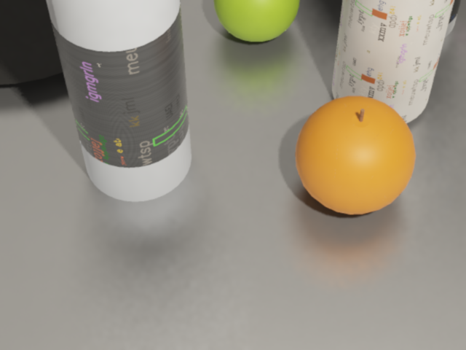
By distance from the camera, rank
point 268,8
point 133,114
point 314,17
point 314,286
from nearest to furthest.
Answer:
point 133,114, point 314,286, point 268,8, point 314,17

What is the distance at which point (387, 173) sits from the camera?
22.13 inches

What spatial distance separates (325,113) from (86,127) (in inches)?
6.06

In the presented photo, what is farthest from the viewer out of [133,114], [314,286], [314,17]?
[314,17]

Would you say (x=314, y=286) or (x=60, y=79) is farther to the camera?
(x=60, y=79)

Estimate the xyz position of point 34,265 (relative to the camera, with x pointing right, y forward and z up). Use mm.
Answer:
(-131, 590, -60)

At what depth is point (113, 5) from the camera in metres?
0.469

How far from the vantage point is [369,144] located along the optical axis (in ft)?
1.831

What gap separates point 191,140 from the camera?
2.132ft

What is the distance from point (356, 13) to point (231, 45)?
0.151 m

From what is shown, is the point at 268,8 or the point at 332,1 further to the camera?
the point at 332,1

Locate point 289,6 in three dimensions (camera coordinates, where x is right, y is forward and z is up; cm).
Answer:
(4.2, 67.0, 12.7)

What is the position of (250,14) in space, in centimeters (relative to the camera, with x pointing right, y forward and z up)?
(1.3, 66.3, 11.9)

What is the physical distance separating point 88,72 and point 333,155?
0.161m

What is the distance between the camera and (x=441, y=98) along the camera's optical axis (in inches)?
26.43

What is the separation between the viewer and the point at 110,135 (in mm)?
560

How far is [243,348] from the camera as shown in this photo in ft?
1.820

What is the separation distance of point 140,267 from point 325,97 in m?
0.196

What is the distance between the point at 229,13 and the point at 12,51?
6.78 inches

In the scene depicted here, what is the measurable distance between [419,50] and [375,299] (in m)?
0.165

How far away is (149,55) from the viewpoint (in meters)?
0.508

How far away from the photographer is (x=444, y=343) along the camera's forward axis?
55.6cm
